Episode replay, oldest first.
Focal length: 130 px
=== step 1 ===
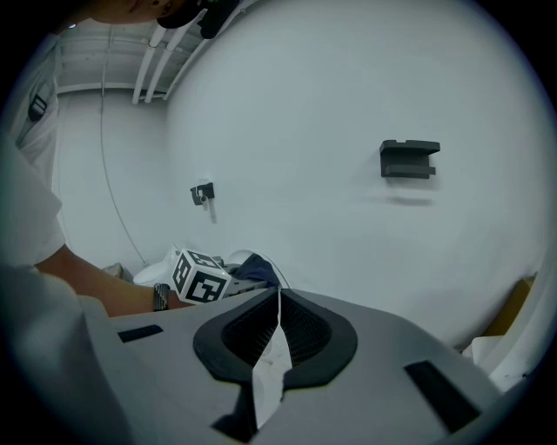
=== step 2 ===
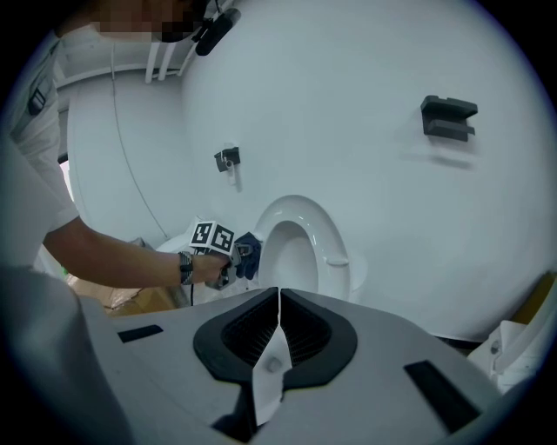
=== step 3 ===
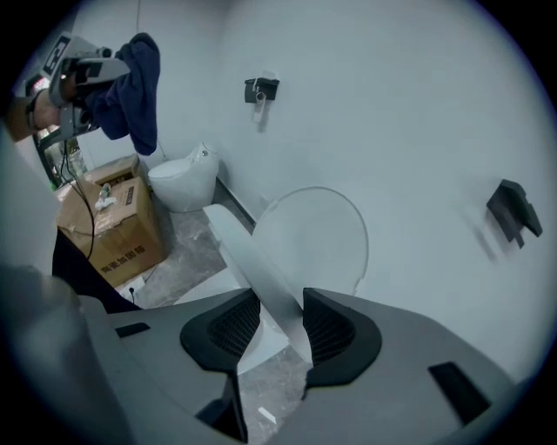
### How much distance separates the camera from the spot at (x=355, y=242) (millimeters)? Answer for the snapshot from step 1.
About 462 millimetres from the camera.

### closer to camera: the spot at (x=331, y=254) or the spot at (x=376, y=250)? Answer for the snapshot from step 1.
The spot at (x=376, y=250) sits closer.

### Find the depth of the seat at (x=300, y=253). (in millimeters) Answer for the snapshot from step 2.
Estimated at 361 millimetres.

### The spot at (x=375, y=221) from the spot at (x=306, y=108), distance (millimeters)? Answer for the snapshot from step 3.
536 millimetres or so.

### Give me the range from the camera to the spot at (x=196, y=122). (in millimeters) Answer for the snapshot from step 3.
Estimated at 1055 millimetres.

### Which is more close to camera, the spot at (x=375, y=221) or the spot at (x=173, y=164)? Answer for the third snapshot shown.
It looks like the spot at (x=375, y=221) is nearer.

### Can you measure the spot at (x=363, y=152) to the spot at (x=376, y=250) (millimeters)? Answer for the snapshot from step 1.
About 353 millimetres.

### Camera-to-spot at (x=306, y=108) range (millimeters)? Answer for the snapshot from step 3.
The camera is 447 millimetres from the spot at (x=306, y=108).

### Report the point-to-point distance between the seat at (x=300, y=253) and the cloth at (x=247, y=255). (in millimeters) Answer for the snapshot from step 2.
~154 millimetres

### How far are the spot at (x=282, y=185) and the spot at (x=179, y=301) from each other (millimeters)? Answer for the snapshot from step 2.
Somewhere around 1314 millimetres.

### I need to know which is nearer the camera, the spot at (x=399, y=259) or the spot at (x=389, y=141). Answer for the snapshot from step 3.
The spot at (x=389, y=141).

